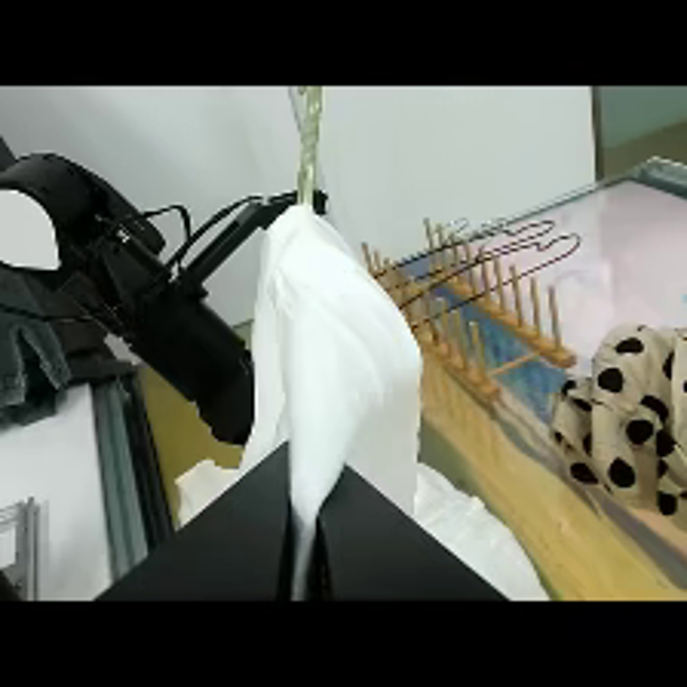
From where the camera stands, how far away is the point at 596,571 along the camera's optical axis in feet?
1.999

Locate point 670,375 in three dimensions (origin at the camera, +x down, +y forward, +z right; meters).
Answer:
(-0.002, 0.681, 0.359)

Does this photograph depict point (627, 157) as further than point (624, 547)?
Yes

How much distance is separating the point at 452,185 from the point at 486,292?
27.3 centimetres

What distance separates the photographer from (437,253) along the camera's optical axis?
1.198 m

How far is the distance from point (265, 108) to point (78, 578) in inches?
28.43

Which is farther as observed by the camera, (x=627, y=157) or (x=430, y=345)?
(x=627, y=157)

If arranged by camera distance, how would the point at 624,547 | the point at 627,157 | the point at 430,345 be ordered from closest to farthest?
the point at 624,547 < the point at 430,345 < the point at 627,157

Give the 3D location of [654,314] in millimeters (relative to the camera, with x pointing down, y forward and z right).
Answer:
(-82, 900, 455)

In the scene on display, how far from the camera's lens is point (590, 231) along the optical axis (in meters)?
1.135

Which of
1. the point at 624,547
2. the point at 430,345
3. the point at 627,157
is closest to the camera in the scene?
the point at 624,547

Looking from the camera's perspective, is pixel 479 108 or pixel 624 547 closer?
pixel 624 547

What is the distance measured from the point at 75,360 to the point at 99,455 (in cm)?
23.6

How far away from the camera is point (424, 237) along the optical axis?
1.255 metres

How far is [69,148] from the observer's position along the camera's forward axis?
1033 millimetres

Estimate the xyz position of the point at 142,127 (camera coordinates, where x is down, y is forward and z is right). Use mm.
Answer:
(-372, 1043, -230)

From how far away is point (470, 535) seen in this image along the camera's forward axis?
62.6 cm

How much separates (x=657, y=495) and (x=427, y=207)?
72.2 cm

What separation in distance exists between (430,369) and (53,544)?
51.5cm

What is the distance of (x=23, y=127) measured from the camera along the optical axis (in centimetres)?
100.4

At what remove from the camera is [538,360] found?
2.897 feet

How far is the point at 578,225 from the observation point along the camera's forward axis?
1162 millimetres

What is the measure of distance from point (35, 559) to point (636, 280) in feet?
2.813
